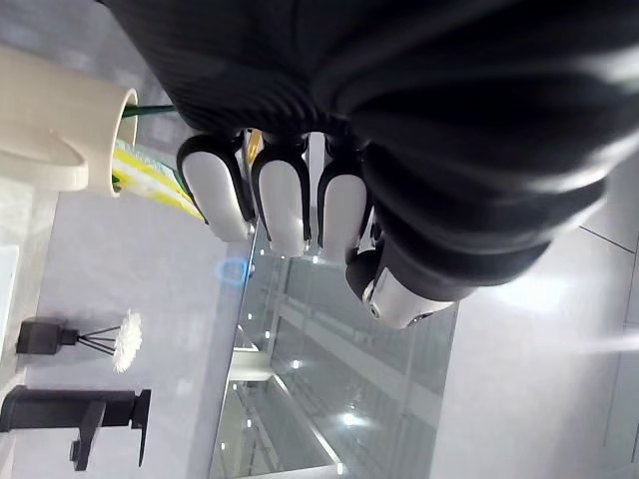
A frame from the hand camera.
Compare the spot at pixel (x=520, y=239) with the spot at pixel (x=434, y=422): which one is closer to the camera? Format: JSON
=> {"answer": "spot at pixel (x=520, y=239)"}
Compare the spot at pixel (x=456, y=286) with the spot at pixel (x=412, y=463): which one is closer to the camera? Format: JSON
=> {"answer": "spot at pixel (x=456, y=286)"}
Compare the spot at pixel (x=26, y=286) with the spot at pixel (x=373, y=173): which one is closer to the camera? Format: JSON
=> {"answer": "spot at pixel (x=373, y=173)"}
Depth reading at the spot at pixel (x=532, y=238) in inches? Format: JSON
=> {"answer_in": 2.7}
